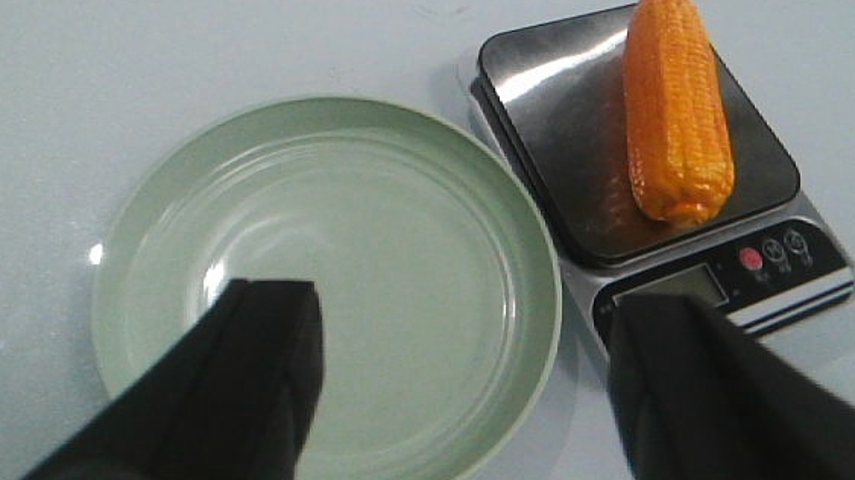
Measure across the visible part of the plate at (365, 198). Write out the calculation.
Actual span ≈ 19.4 cm
Edge pixels: (153, 169), (518, 424)
Span in pixels = √((518 − 153)² + (424 − 169)²) = 445 px
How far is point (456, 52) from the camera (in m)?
0.44
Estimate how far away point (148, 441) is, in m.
0.08
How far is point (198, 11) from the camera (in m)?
0.43
